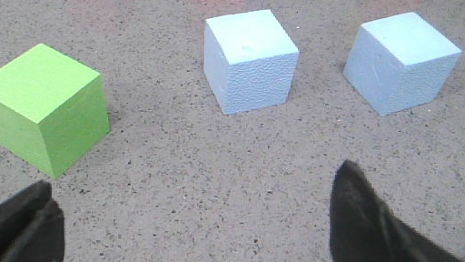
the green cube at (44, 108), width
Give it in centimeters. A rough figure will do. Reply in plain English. The breadth of the green cube at (44, 108) is about 9 cm.
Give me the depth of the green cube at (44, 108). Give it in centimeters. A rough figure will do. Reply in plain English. Along the camera's viewing axis, the green cube at (44, 108) is 29 cm out.
